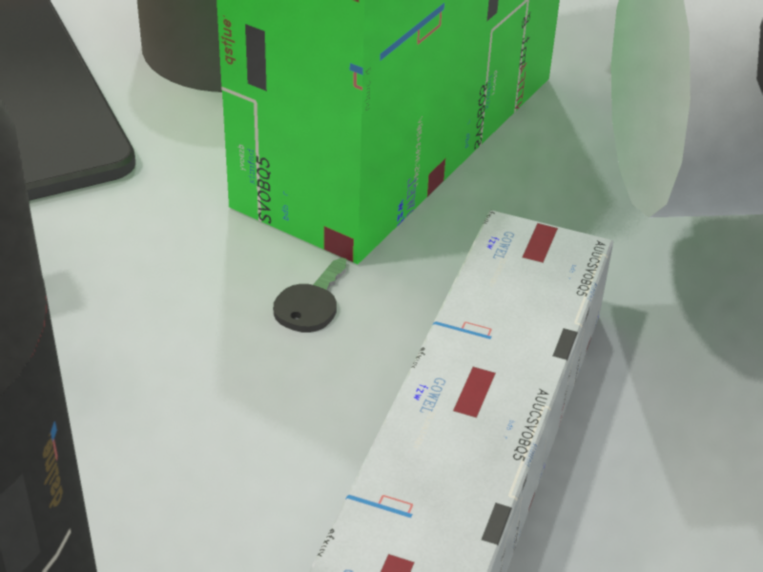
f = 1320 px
Prompt: i need the depth for the spot at pixel [21, 67]
Response: approximately 56.8 cm

Prompt: Say whether the key near [309, 301] sits closer to the lens than the spot at pixel [92, 504] does. True or false?
Response: false

Prompt: What distance is there between the spot at pixel [21, 67] and the key near [309, 301]?
Response: approximately 19.1 cm

Prompt: Need the farther of the spot at pixel [752, 16] and the spot at pixel [346, 77] from the camera.
Response: the spot at pixel [346, 77]

Prompt: Tell me the distance from the camera to the spot at pixel [258, 502].
Response: approximately 40.5 cm

